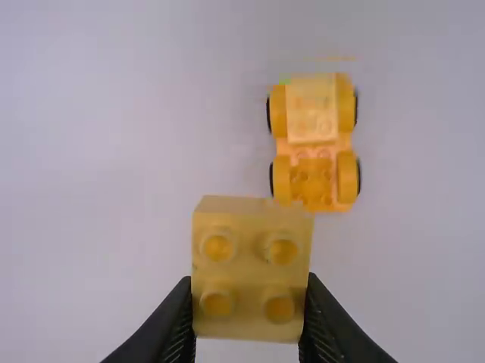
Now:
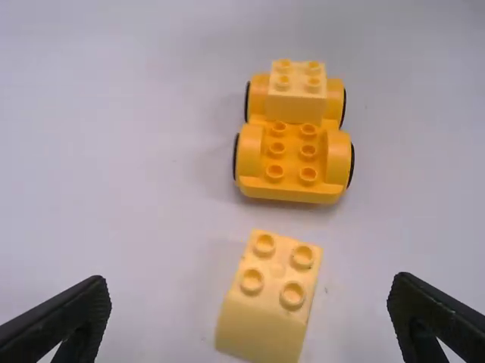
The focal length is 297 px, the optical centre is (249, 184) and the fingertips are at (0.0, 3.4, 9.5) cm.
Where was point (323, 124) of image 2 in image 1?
[337, 139]
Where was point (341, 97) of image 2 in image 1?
[352, 107]
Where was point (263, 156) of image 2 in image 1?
[293, 183]
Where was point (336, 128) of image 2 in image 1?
[347, 141]
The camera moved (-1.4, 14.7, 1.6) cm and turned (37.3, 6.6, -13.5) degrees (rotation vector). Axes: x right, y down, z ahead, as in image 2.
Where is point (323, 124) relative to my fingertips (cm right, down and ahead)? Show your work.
Match in image 1: (337, 139)
Lens distortion: small
With the camera's turn undone = (337, 139) rotated by (-37.3, -6.6, 13.5) degrees = (294, 365)
Parallax in y = 365 - 124 = 241 px
Pixels from centre = 365 - 184 = 181 px
Depth = (focal length * move down - pixels from centre * move ahead) / parallax = (297 * 14.7 - 181 * 1.6) / 241 = (4365.9 - 289.6) / 241 = 4076.3 / 241 = 16.9 cm
Right of the camera = (x - centre x) * depth / focal length = (323 - 249) * 16.9 / 297 = 4.2 cm
Down from the camera = (y - centre y) * depth / focal length = (124 - 184) * 16.9 / 297 = -3.4 cm
Offset = (right, down, depth) - fingertips = (4.2, -3.4, 16.9) - (0.0, 3.4, 9.5) = (4.2, -6.8, 7.4) cm
Between the fingers? no
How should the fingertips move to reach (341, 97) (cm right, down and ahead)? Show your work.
Match in image 1: (352, 107)
Lens distortion: small
With the camera's turn undone = (352, 107) rotated by (-37.3, -6.6, 13.5) degrees = (312, 331)
Parallax in y = 331 - 97 = 234 px
Pixels from centre = 331 - 184 = 147 px
Depth = (focal length * move down - pixels from centre * move ahead) / parallax = (297 * 14.7 - 147 * 1.6) / 234 = (4365.9 - 235.2) / 234 = 4130.7 / 234 = 17.7 cm
Right of the camera = (x - centre x) * depth / focal length = (341 - 249) * 17.7 / 297 = 5.5 cm
Down from the camera = (y - centre y) * depth / focal length = (97 - 184) * 17.7 / 297 = -5.2 cm
Offset = (right, down, depth) - fingertips = (5.5, -5.2, 17.7) - (0.0, 3.4, 9.5) = (5.5, -8.6, 8.2) cm
Between the fingers? no
